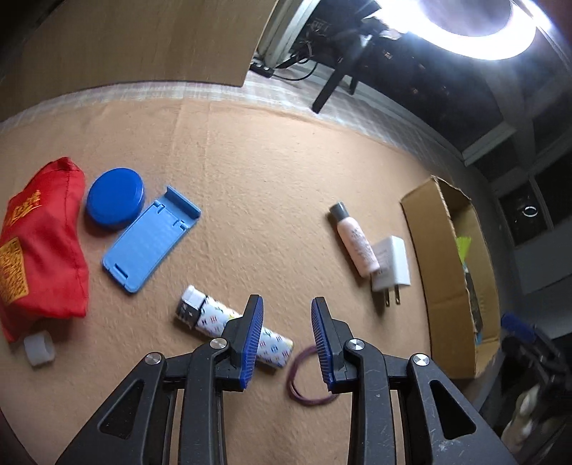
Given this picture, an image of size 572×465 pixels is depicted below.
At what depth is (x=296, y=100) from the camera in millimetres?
265

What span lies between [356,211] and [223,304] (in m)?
0.16

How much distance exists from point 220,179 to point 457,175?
0.69 meters

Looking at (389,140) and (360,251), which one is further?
(389,140)

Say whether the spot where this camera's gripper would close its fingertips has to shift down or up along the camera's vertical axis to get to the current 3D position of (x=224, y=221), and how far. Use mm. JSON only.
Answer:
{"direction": "up", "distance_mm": 52}

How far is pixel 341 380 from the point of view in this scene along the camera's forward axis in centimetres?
6.6

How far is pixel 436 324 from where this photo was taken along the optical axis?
7.63 inches

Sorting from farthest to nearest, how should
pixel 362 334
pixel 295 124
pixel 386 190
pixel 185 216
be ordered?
pixel 386 190
pixel 295 124
pixel 362 334
pixel 185 216

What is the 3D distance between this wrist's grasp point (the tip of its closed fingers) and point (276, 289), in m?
0.03

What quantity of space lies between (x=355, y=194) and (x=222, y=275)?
0.545 feet

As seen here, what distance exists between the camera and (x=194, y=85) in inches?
8.01

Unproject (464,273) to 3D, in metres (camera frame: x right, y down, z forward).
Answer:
(0.180, 0.029, 0.169)

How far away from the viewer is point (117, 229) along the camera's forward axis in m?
0.12

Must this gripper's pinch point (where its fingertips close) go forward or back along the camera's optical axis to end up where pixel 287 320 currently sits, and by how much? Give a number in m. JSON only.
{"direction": "forward", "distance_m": 0.022}

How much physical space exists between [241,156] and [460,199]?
329 mm

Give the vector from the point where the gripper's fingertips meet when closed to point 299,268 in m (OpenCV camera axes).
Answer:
(0.010, -0.016, 0.040)

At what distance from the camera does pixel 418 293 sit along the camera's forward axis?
220mm

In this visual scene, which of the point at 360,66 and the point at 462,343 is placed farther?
the point at 360,66

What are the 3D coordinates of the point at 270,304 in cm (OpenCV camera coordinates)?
(-1.1, 4.2, 15.2)

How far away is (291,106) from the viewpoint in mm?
254

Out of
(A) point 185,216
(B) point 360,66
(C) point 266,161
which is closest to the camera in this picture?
(A) point 185,216

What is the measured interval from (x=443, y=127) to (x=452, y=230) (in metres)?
0.60

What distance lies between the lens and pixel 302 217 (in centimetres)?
19.0

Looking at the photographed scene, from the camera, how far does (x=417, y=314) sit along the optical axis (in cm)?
20.9

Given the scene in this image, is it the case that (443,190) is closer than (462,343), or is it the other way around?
(462,343)

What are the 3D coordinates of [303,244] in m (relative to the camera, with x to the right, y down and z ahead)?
(0.014, 0.000, 0.180)

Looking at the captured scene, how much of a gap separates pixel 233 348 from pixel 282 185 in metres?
0.15
